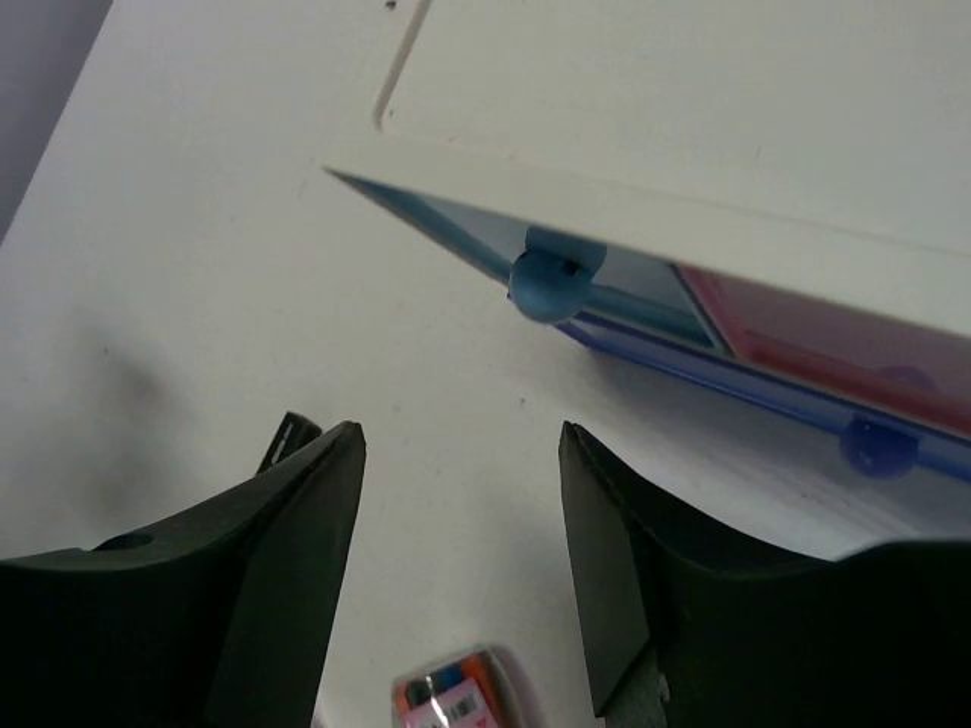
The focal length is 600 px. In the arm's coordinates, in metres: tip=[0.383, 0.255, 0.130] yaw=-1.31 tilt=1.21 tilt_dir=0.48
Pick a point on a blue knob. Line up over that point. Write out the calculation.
Blue knob: at (877, 451)
Where the gripper would land: (604, 477)
Gap right in the image ≈ 0.094 m
Gap up in the image ≈ 0.000 m
Image right, in the arm's axes = (cos(yaw), sin(yaw)) = (cos(-1.31), sin(-1.31)) = (0.258, -0.966)
Image up, in the arm's axes = (-sin(yaw), cos(yaw)) = (0.966, 0.258)
Move = gap right × image right + gap up × image up = 0.094 × (0.258, -0.966) + 0.000 × (0.966, 0.258) = (0.024, -0.091) m
New position = tip + move = (0.383, 0.255) + (0.024, -0.091) = (0.407, 0.164) m
Length of the move = √(0.024² + (-0.091)²) = 0.094 m
Already lined up (within 0.02 m)? 0.094 ≥ 0.02, so no
